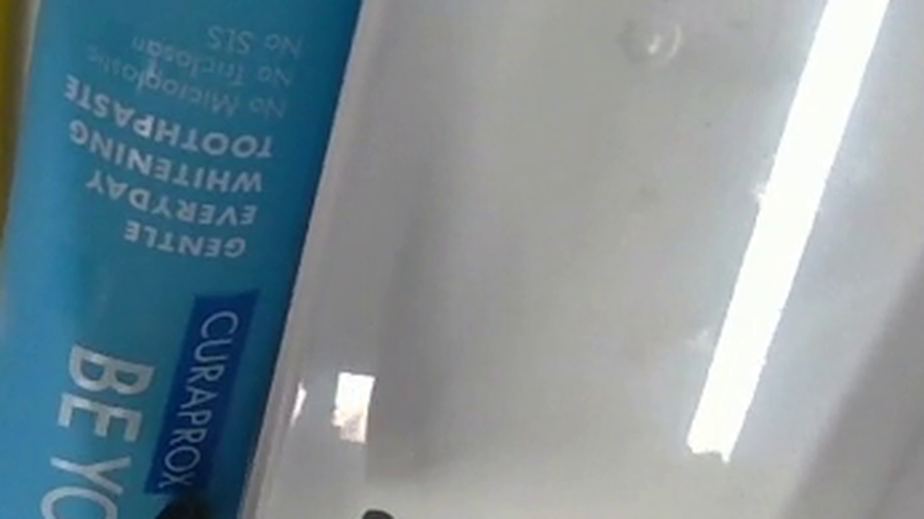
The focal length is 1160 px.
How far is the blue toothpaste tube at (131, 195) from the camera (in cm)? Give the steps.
True span ≈ 3.1 cm
Endpoints: (15, 173), (308, 229)
Span in the image = √((308 - 15)² + (229 - 173)²) = 298 px
Distance from the camera = focal length · true span / span in the image = 1160 · 3.1 / 298 = 12.1 cm
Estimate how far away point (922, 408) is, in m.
0.141
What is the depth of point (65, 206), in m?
0.119
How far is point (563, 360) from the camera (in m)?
0.146
